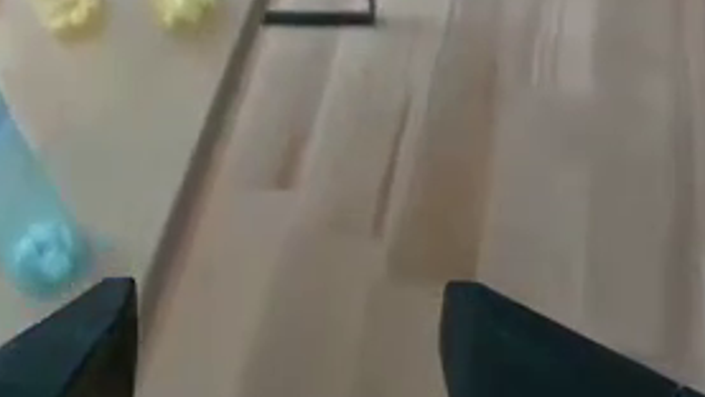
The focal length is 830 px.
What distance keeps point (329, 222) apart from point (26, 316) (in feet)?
0.662

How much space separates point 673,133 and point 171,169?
10.26 inches

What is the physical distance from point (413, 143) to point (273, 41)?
11.6 centimetres

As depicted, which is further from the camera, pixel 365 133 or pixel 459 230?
pixel 365 133

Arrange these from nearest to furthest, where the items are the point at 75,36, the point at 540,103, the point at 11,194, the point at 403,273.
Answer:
the point at 11,194 < the point at 75,36 < the point at 403,273 < the point at 540,103

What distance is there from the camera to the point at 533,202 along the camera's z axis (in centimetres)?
39.0

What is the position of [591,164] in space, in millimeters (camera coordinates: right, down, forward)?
(108, -16, 399)

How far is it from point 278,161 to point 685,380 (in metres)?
0.206

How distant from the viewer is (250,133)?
0.437m

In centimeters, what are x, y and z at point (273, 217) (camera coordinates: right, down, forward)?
(-4.0, 0.9, 40.3)

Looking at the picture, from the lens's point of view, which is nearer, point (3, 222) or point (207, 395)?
point (3, 222)

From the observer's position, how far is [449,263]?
1.232ft

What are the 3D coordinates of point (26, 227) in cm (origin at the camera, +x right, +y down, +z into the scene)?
(-8.1, 0.7, 19.6)

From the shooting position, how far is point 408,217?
0.393 m

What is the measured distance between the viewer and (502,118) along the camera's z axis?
0.421m

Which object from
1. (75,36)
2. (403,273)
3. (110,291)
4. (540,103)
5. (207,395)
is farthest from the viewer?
(540,103)

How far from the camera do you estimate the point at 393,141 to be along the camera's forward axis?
422 millimetres

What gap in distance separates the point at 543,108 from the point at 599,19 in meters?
0.069

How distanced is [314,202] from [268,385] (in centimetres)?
9.7

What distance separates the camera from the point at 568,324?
0.352 metres

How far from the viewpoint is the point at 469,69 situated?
44.5cm

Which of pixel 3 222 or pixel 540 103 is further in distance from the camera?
pixel 540 103

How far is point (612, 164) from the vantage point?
39.8 centimetres
